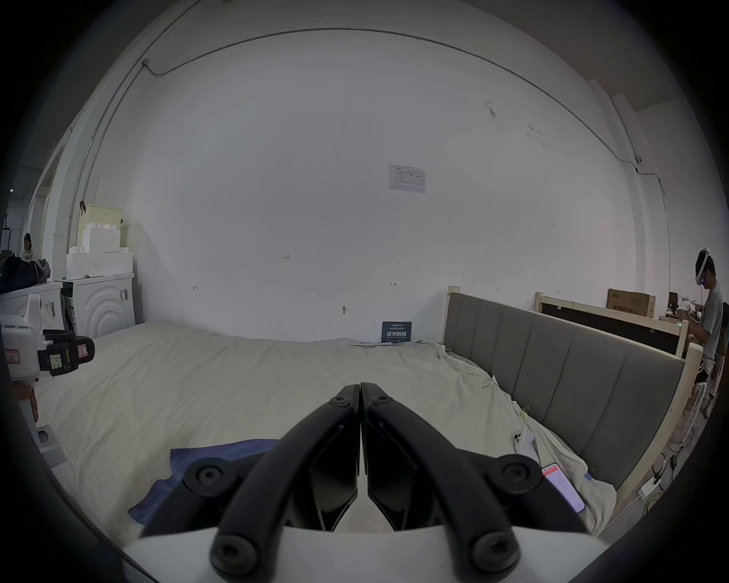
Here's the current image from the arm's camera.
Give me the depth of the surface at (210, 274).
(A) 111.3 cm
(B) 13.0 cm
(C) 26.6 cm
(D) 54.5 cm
(A)
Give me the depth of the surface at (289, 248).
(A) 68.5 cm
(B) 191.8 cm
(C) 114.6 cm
(C)
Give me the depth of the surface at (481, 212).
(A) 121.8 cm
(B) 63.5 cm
(A)
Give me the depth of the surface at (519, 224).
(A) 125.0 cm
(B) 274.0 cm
(A)
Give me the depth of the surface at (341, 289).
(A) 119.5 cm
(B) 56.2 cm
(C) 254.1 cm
(A)
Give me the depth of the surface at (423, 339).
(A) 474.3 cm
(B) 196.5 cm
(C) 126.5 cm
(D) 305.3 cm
(C)
